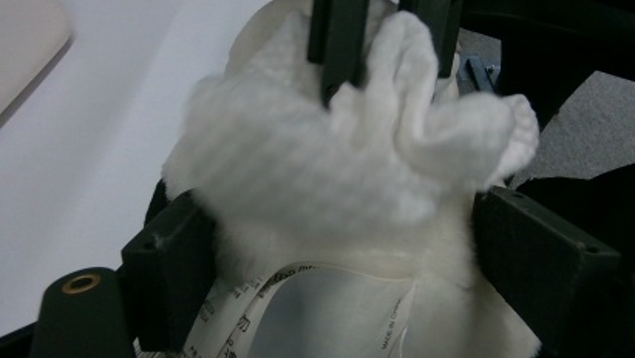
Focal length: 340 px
Which of the two, the spot at <428, 48> or the spot at <156, 147>, is further from the camera?
A. the spot at <156, 147> B. the spot at <428, 48>
Answer: A
Report the depth value at the printed care label at <331, 307>.
A. 24.7 centimetres B. 7.5 centimetres C. 44.8 centimetres D. 13.7 centimetres
Answer: B
distance from the printed care label at <331, 307> to the spot at <96, 51>?
A. 21.0 centimetres B. 34.6 centimetres
Answer: B
What's the distance to the spot at <96, 51> from the camera position?
A. 57.5 centimetres B. 31.0 centimetres C. 16.7 centimetres
Answer: B
Report the depth value at the spot at <51, 267>.
A. 13.9 centimetres B. 9.6 centimetres C. 20.1 centimetres
Answer: C
Camera-wise, the spot at <81, 210> or the spot at <342, 340>, which is closer?
A. the spot at <81, 210> B. the spot at <342, 340>
Answer: B
If you stretched a string from the spot at <447, 252> straight to the spot at <156, 147>, how long would it be?
A. 49.0 centimetres B. 23.5 centimetres C. 11.3 centimetres D. 102.1 centimetres
Answer: B
What's the straight distance from the spot at <428, 48> over to the spot at <342, 340>?
A. 14.4 centimetres B. 30.1 centimetres C. 6.9 centimetres
Answer: C
